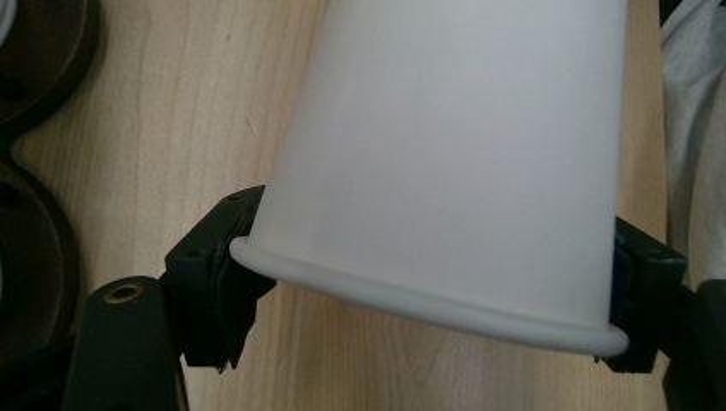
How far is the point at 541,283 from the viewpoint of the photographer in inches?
2.22

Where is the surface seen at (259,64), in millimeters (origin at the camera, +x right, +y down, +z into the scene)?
(-45, -62, 161)

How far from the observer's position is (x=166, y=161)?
5.86 inches

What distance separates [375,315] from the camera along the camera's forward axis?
0.155 meters

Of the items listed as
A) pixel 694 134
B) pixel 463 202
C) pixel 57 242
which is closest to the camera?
pixel 463 202

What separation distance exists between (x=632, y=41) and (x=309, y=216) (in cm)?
22.4

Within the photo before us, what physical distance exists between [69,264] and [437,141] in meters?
0.141

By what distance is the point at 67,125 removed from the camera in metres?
0.144

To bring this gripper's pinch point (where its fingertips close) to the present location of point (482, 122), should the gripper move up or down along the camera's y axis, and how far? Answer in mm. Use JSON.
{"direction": "up", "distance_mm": 21}

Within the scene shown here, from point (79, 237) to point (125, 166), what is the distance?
0.031 metres

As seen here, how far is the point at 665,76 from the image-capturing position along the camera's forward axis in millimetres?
198

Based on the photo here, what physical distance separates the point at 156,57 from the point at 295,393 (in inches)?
5.83

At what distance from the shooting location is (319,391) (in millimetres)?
147

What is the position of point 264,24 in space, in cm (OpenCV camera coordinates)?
(-4.4, -8.0, 16.4)

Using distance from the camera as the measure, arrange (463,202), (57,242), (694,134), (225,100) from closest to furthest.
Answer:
(463,202) < (57,242) < (225,100) < (694,134)

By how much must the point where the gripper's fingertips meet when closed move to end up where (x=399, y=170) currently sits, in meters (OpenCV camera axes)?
(-0.004, -0.013, -0.053)

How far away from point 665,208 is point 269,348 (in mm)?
203

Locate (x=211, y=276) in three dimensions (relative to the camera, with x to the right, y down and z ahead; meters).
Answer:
(-0.027, 0.012, 0.065)

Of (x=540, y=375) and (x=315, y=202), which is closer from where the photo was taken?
(x=315, y=202)

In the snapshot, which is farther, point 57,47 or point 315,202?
point 57,47

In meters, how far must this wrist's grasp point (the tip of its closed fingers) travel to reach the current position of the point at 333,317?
0.058

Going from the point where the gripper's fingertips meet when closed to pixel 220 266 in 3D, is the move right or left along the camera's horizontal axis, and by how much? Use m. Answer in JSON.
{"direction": "left", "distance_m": 0.035}

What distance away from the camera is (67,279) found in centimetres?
13.0

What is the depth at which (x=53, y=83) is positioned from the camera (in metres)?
0.136

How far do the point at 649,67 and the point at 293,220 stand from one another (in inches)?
8.88

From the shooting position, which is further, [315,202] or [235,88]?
[235,88]

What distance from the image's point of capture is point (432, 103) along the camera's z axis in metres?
0.061
